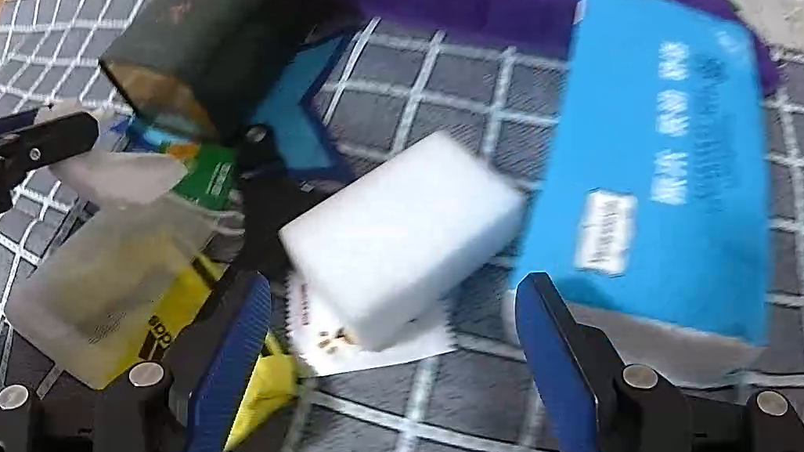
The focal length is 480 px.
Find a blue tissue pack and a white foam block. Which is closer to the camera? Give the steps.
Blue tissue pack: at (657, 172), depth: about 14.0 cm
White foam block: at (399, 235), depth: about 17.0 cm
Comparison: 14.0 < 17.0
Closer: blue tissue pack
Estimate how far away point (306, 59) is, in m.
0.286
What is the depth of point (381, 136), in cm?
24.1
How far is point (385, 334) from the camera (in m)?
0.164
